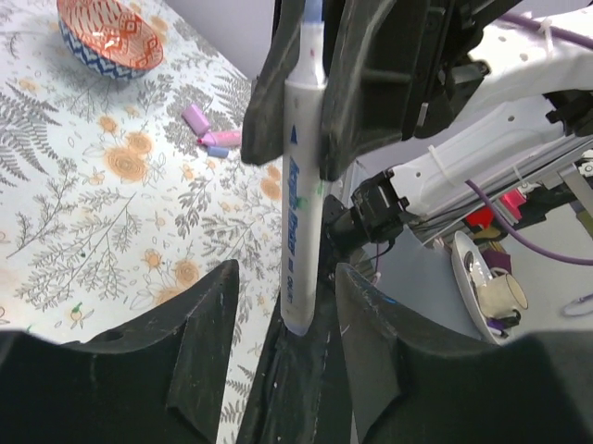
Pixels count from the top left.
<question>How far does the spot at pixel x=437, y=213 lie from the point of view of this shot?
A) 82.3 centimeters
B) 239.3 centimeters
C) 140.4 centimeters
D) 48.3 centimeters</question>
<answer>A</answer>
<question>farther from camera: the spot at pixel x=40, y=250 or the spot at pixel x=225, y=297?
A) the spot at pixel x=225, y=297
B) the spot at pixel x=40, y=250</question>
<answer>B</answer>
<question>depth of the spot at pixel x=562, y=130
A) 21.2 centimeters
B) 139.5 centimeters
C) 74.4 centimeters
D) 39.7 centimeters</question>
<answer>D</answer>
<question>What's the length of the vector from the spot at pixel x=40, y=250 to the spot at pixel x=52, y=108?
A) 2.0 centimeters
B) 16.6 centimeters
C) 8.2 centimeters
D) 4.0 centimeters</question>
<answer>B</answer>
